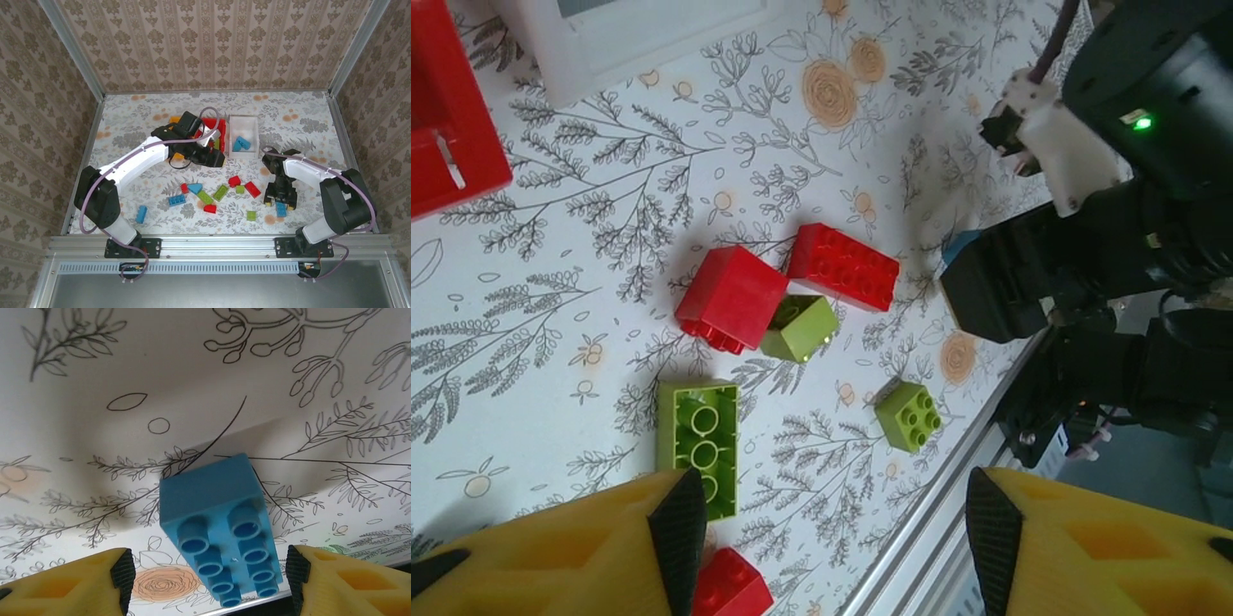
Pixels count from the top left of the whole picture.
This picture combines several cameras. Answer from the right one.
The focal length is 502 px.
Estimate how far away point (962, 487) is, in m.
0.372
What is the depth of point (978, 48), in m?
0.374
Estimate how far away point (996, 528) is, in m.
0.079
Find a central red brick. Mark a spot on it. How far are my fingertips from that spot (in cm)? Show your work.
Where the fingertips would meet: pixel (836, 492), depth ≈ 9.4 cm
Central red brick: pixel (843, 264), depth ≈ 27.6 cm
Ahead = object depth - fingertip depth = 27.6 - 9.4 = 18.2 cm
Right of the fingertips ≈ 0.7 cm
Down from the fingertips ≈ -5.8 cm
Total distance = sqrt(ahead^2 + right^2 + down^2) = sqrt(18.2^2 + 0.7^2 + (-5.8)^2) = 19.1 cm
